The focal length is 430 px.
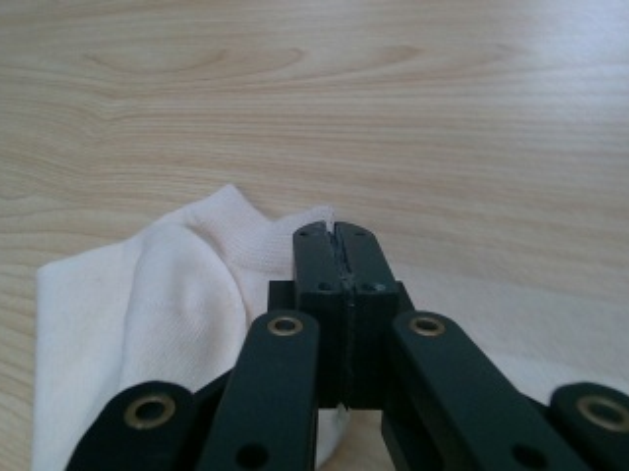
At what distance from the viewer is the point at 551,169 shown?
0.434 ft

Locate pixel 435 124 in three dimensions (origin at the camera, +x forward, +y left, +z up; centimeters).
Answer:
(15.2, -4.2, 3.9)

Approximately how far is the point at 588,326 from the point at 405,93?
0.328ft

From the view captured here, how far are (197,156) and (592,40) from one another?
0.152 metres

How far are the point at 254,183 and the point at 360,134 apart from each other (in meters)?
0.043

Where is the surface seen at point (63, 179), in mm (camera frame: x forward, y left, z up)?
(190, 115, 26)

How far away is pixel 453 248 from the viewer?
5.02 inches

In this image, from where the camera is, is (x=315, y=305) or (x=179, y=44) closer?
(x=315, y=305)

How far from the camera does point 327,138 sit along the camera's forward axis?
162 mm

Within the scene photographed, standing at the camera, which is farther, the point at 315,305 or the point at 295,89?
the point at 295,89

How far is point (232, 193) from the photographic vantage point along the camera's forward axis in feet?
0.518

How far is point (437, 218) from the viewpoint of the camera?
5.25 inches

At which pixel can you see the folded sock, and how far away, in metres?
(166, 295), 0.115 metres

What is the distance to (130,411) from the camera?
0.180ft

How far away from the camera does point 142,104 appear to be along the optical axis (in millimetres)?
203

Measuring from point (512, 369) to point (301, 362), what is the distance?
70 millimetres

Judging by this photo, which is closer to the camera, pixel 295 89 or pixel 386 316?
pixel 386 316

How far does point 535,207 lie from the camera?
12.8 centimetres
